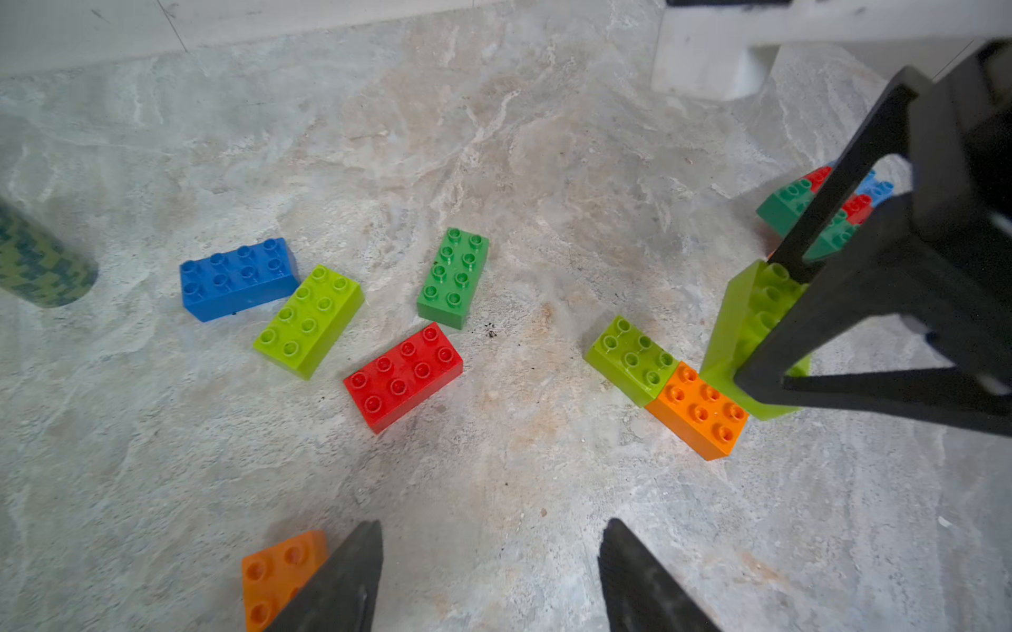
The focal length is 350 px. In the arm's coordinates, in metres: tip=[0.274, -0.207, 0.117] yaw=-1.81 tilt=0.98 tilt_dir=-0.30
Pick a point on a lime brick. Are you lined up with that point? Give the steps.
Lime brick: pixel (307, 325)
Where the gripper would land if lowered vertically: (475, 535)
Error right in the image ~ -0.102 m
Error up in the image ~ 0.102 m
Image right, in the arm's axes = (cos(yaw), sin(yaw)) = (cos(-1.81), sin(-1.81)) = (-0.237, -0.972)
Image up, in the arm's axes = (-sin(yaw), cos(yaw)) = (0.972, -0.237)
Move = error right * image right + error up * image up = -0.102 * (-0.237, -0.972) + 0.102 * (0.972, -0.237) = (0.123, 0.075) m
Goal = tip + move = (0.274, -0.207) + (0.123, 0.075) = (0.397, -0.132) m
Length of the move = sqrt(0.123**2 + 0.075**2) = 0.144 m
Lined up (within 0.02 m)? 0.144 >= 0.02, so no
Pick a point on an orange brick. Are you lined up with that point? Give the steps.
Orange brick: pixel (701, 415)
Where the gripper would land if lowered vertically: (475, 535)
Error right in the image ~ 0.128 m
Error up in the image ~ 0.055 m
Image right, in the arm's axes = (cos(yaw), sin(yaw)) = (cos(-1.81), sin(-1.81)) = (-0.237, -0.972)
Image up, in the arm's axes = (-sin(yaw), cos(yaw)) = (0.972, -0.237)
Move = error right * image right + error up * image up = 0.128 * (-0.237, -0.972) + 0.055 * (0.972, -0.237) = (0.023, -0.137) m
Goal = tip + move = (0.274, -0.207) + (0.023, -0.137) = (0.297, -0.344) m
Length of the move = sqrt(0.023**2 + (-0.137)**2) = 0.139 m
Lined up (within 0.02 m)? 0.139 >= 0.02, so no
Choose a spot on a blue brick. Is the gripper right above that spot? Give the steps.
Blue brick: pixel (247, 277)
Where the gripper would land if lowered vertically: (475, 535)
Error right in the image ~ -0.143 m
Error up in the image ~ 0.130 m
Image right, in the arm's axes = (cos(yaw), sin(yaw)) = (cos(-1.81), sin(-1.81)) = (-0.237, -0.972)
Image up, in the arm's axes = (-sin(yaw), cos(yaw)) = (0.972, -0.237)
Move = error right * image right + error up * image up = -0.143 * (-0.237, -0.972) + 0.130 * (0.972, -0.237) = (0.160, 0.108) m
Goal = tip + move = (0.274, -0.207) + (0.160, 0.108) = (0.434, -0.099) m
Length of the move = sqrt(0.160**2 + 0.108**2) = 0.193 m
Lined up (within 0.02 m)? 0.193 >= 0.02, so no
